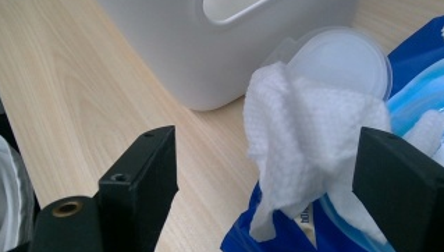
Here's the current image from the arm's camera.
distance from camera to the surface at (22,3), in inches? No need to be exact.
Looks like 16 inches.
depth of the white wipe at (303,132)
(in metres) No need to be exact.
About 0.14 metres.
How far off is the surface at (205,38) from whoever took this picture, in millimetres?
168 millimetres.
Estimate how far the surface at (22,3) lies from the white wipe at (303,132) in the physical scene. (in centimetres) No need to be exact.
They're about 42 centimetres apart.
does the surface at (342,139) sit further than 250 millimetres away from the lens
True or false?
False.
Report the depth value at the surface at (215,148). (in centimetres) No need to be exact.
Depth: 23 centimetres.
